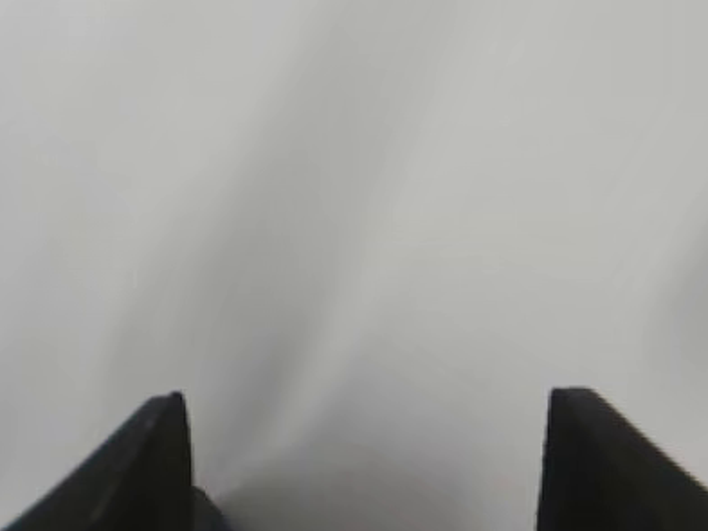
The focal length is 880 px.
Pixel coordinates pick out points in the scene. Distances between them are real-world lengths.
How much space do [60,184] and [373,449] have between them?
0.231m

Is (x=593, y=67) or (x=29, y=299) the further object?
(x=29, y=299)

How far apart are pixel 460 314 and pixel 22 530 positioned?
0.598ft

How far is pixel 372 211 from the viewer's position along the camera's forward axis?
0.287 meters

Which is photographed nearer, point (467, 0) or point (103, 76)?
point (467, 0)

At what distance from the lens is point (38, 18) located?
0.473 metres

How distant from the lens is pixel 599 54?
244mm

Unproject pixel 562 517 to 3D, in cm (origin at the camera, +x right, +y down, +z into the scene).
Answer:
(2.6, 3.1, 10.8)

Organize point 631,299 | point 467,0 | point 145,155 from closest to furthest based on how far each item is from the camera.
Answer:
point 631,299 < point 467,0 < point 145,155

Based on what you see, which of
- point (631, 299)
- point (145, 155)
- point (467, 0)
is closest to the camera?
point (631, 299)

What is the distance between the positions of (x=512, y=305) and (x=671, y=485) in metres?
0.155

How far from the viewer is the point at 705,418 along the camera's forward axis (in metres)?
0.205

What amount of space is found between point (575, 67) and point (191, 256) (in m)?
0.165

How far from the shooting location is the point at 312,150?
1.024 feet

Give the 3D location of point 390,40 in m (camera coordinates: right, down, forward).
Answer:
(0.012, -0.076, 0.300)

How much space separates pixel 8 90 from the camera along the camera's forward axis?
0.477m

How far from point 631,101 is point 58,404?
0.266 metres

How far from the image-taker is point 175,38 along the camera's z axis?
385 mm

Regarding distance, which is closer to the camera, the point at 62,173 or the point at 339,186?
the point at 339,186

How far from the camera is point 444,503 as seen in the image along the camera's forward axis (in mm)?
244

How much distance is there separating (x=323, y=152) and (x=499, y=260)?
8.7 centimetres

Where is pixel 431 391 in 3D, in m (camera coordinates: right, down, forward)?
(0.022, 0.037, 0.255)

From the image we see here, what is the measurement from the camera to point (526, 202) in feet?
0.818
